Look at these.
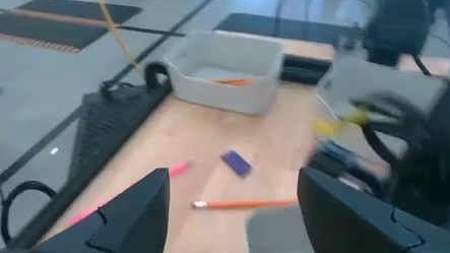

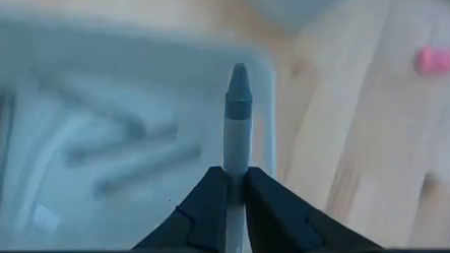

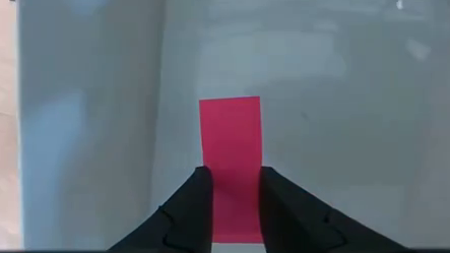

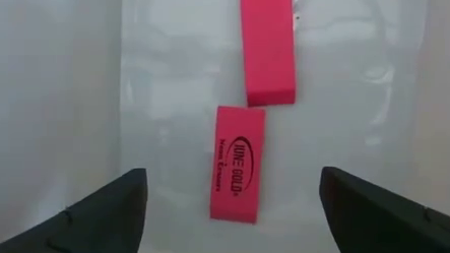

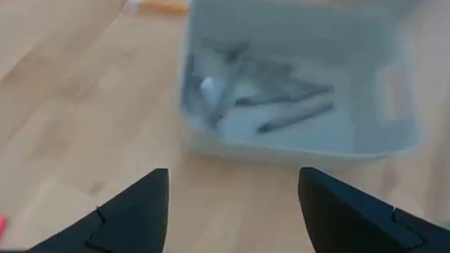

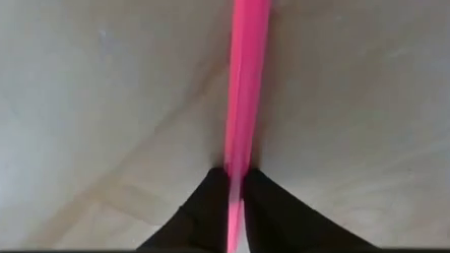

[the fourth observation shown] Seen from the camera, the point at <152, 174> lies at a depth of 0.15 metres.
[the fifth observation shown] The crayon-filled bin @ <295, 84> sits 0.36 metres from the camera.
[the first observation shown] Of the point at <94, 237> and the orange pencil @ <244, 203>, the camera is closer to the point at <94, 237>.
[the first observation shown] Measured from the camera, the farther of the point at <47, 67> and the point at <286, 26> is the point at <286, 26>.
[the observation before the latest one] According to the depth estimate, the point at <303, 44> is 0.35 metres from the camera.
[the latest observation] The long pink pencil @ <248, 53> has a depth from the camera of 0.07 metres.
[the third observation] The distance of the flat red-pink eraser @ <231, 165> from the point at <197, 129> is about 0.07 metres.
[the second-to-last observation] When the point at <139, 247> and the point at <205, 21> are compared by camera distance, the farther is the point at <205, 21>.
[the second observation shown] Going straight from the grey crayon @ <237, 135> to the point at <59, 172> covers 0.19 metres.
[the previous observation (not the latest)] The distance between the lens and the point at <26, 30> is 0.32 metres.
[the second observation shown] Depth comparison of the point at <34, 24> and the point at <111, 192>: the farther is the point at <111, 192>.
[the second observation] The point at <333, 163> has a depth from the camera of 0.31 metres.
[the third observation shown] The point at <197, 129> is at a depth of 0.17 metres.
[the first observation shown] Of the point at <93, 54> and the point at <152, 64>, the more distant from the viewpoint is the point at <93, 54>.
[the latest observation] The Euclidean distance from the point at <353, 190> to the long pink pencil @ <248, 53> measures 0.05 metres.
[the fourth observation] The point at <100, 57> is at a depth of 0.13 metres.
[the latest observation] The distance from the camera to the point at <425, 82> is 0.07 metres.
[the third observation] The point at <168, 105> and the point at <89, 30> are 0.06 metres apart.
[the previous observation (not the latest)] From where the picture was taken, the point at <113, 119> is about 0.31 metres away.
